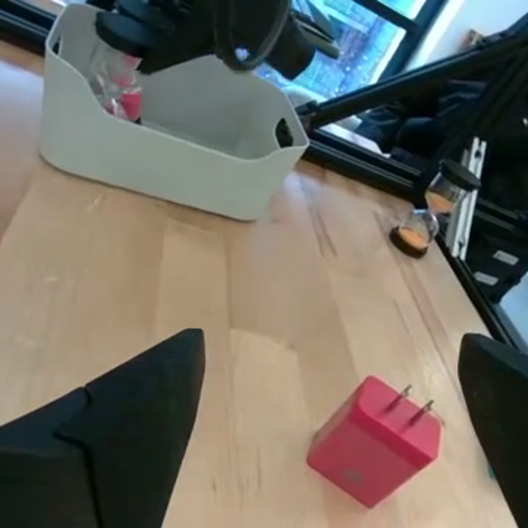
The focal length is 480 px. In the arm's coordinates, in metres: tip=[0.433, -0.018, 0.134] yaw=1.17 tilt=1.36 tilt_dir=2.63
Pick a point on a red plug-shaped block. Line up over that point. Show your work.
Red plug-shaped block: at (374, 446)
Where the gripper would land: below the picture
Gap right in the picture ≈ 0.086 m
Gap up in the picture ≈ 0.065 m
Picture right, in the arm's axes = (cos(yaw), sin(yaw)) = (cos(1.17), sin(1.17)) = (0.390, 0.921)
Picture up, in the arm's axes = (-sin(yaw), cos(yaw)) = (-0.921, 0.390)
Move = gap right × picture right + gap up × picture up = 0.086 × (0.390, 0.921) + 0.065 × (-0.921, 0.390) = (-0.026, 0.105) m
New position = tip + move = (0.433, -0.018) + (-0.026, 0.105) = (0.407, 0.087) m
Distance to move = √((-0.026)² + 0.105²) = 0.108 m
Lined up to begin with (within 0.02 m)? 0.108 ≥ 0.02, so no
